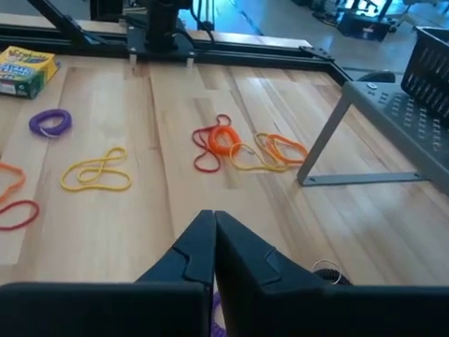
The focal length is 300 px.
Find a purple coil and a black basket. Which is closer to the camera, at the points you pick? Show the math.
Purple coil: pixel (51, 132), depth ≈ 37.7 cm
Black basket: pixel (446, 82), depth ≈ 24.2 cm
Compare the depths: 24.2 < 37.7
Closer: black basket
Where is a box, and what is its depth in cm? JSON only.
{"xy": [20, 71], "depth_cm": 43.3}
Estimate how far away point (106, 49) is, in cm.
55.0
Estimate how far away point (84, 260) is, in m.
0.267
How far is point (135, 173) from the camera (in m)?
0.354
